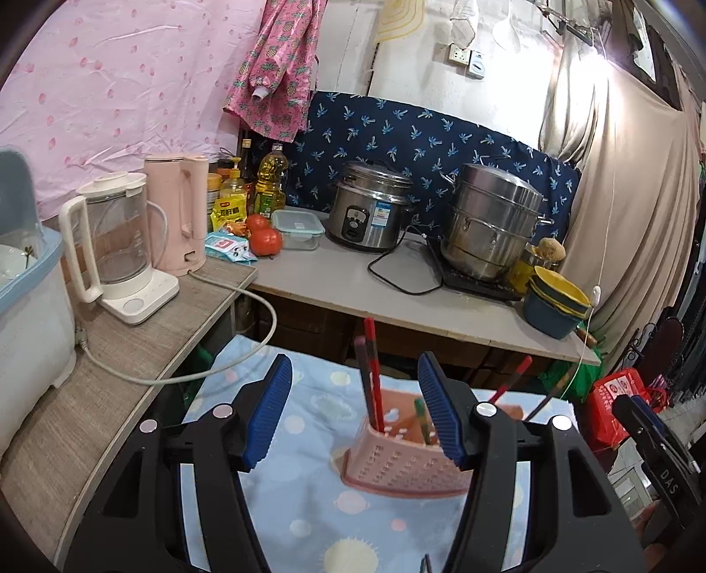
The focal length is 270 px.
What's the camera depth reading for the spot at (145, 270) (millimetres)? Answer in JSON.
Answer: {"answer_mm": 376}
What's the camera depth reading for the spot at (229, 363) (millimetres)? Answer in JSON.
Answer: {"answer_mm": 387}
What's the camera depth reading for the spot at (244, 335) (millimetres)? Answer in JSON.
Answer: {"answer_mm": 782}
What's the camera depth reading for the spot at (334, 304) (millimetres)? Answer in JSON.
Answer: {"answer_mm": 578}
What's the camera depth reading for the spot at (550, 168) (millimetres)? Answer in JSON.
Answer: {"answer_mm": 830}
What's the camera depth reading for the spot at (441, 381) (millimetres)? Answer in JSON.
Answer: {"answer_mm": 94}
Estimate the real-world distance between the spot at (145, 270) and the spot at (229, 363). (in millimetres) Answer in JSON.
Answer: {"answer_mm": 227}
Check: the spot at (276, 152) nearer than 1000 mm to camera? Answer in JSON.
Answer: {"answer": true}
